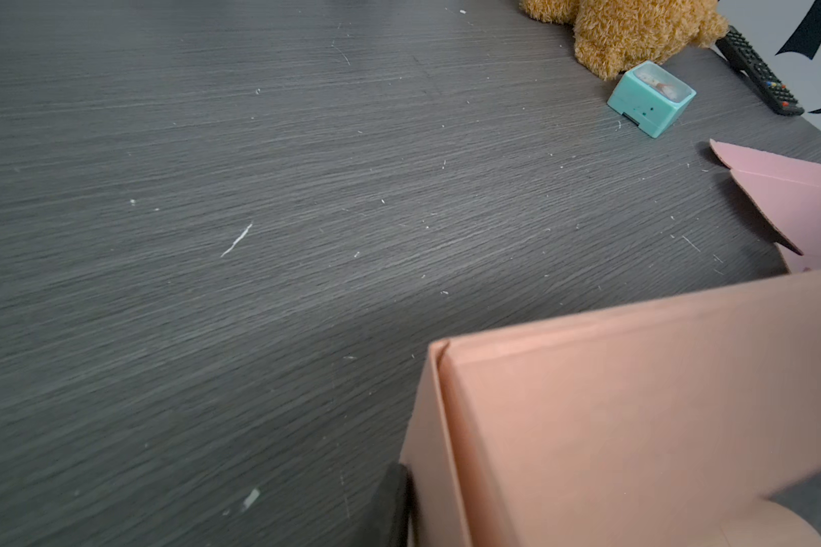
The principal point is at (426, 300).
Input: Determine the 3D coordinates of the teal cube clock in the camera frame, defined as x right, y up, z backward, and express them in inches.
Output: [7.7, 6.6, -12.5]
